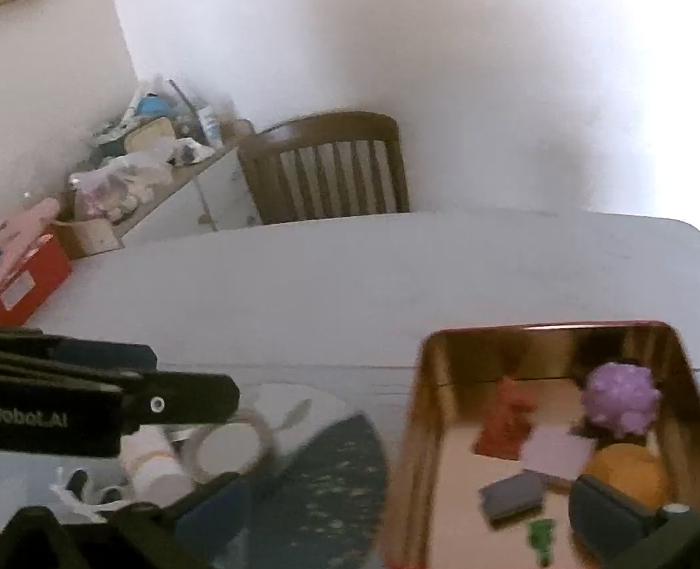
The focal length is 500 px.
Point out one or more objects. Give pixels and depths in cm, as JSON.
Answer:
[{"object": "round teal patterned mat", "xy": [322, 495], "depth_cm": 32.1}, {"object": "purple spiky ball", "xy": [621, 402], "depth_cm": 26.2}, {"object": "white cup", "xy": [156, 465], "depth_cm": 32.7}, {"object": "wooden chair", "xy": [329, 169], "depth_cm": 130.8}, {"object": "tape roll", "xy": [235, 448], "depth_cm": 35.4}, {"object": "pale card", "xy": [555, 448], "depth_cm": 28.1}]

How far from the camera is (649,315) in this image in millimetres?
385

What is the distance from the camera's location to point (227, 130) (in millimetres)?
1310

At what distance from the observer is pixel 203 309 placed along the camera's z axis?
1.930 feet

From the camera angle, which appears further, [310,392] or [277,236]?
[277,236]

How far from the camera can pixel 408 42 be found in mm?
1108

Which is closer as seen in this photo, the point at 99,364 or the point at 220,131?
the point at 99,364

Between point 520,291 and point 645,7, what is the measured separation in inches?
36.17

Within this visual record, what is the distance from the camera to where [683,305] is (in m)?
0.383

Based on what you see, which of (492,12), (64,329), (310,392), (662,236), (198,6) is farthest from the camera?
(198,6)

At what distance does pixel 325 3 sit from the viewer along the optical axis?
1.105 metres

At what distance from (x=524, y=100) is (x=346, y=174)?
1.626ft

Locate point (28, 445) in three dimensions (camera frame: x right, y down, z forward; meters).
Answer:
(-0.083, 0.036, 0.101)

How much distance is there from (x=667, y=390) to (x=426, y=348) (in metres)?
0.177

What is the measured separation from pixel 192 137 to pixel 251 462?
1103 mm

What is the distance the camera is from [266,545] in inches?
11.67

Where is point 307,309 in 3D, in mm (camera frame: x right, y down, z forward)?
(-45, 26, 525)

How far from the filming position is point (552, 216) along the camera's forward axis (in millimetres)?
570
